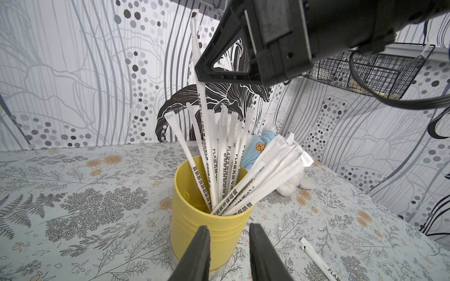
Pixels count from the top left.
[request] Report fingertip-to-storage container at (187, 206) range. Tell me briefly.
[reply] My estimate: 9.0 cm.
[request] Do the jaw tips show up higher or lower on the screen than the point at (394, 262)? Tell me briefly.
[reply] In the picture, the jaw tips appear higher than the point at (394, 262).
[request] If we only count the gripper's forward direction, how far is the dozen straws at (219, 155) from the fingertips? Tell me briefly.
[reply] About 16.0 cm.
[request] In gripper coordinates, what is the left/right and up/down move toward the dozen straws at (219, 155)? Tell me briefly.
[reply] Shift 1.4 cm left and 4.8 cm down.
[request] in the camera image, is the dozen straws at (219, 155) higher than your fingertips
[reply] Yes.
